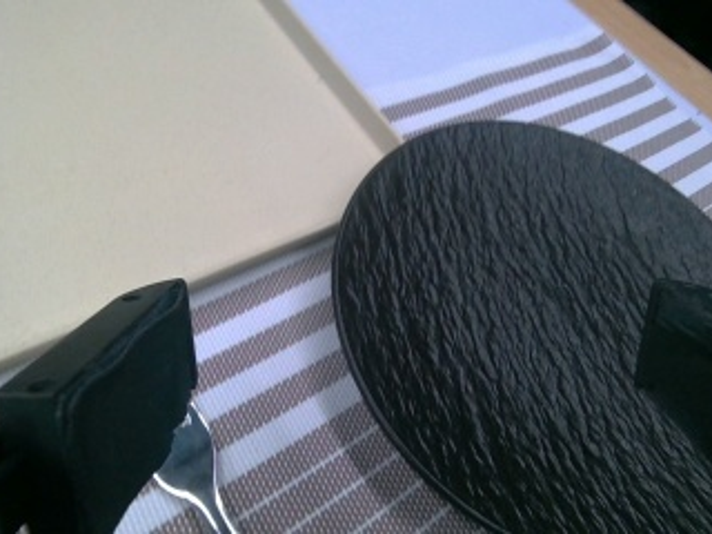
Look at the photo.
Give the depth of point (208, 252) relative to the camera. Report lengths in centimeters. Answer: Looks like 21.6 centimeters.
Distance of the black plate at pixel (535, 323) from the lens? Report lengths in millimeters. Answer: It's roughly 214 millimeters from the lens.
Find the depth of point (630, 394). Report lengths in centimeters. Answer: 20.2 centimeters.
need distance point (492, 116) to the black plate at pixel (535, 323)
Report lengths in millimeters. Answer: The distance is about 146 millimeters.
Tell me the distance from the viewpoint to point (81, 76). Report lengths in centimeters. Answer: About 25.7 centimeters.
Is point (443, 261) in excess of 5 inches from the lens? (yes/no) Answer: Yes
